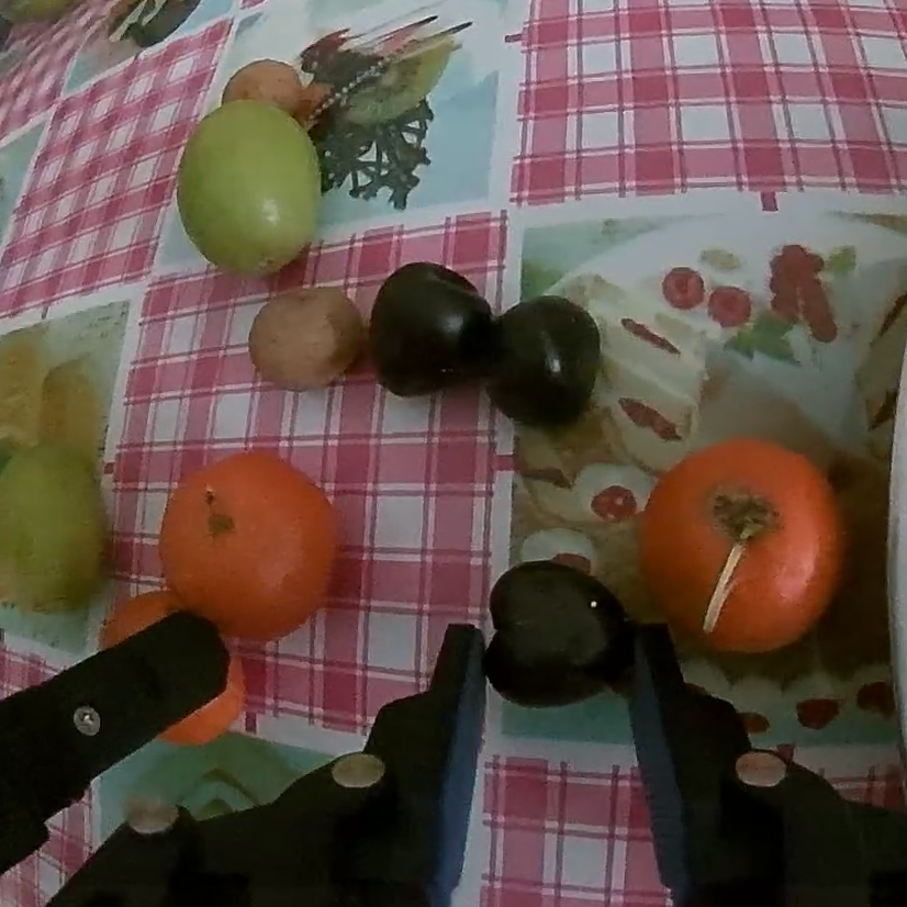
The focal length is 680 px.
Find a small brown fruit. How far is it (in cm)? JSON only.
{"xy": [308, 336], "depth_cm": 13.9}
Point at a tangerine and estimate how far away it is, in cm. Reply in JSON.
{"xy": [741, 541], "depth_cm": 9.8}
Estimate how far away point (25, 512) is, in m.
0.140
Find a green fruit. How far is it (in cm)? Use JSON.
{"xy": [247, 185], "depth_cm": 13.9}
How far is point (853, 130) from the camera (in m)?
0.137
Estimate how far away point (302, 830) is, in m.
0.065
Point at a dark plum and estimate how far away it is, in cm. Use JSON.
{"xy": [557, 634], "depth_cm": 11.4}
